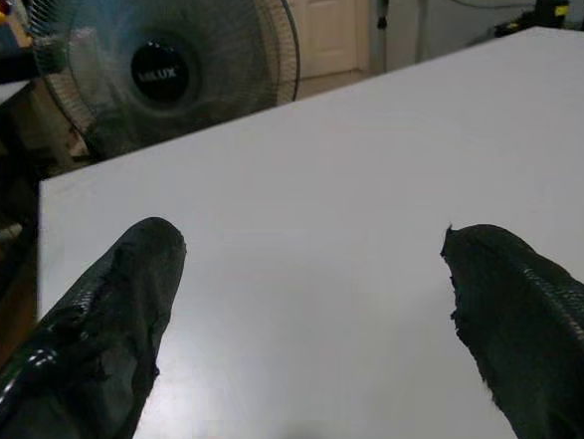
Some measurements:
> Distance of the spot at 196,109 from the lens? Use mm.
706
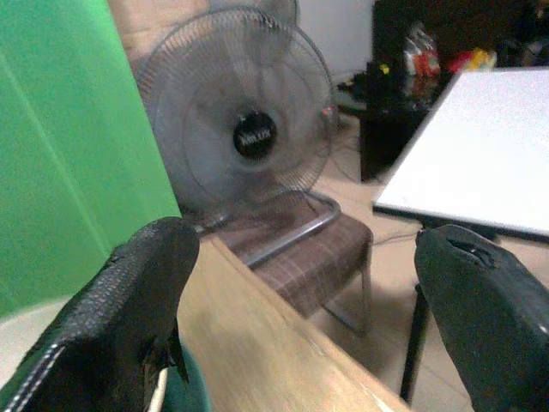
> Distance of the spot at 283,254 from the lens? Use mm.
799
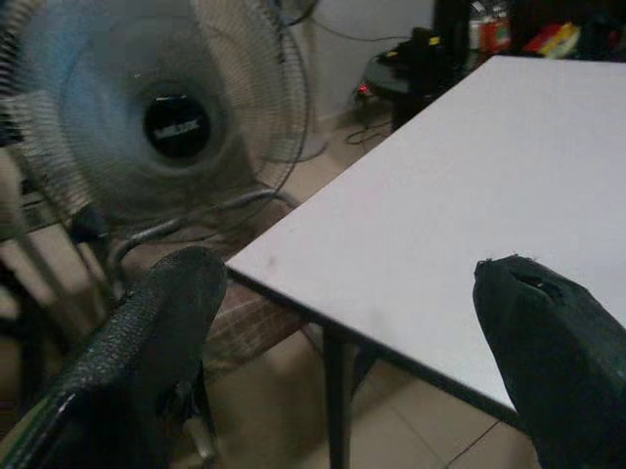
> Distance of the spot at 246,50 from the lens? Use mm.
620
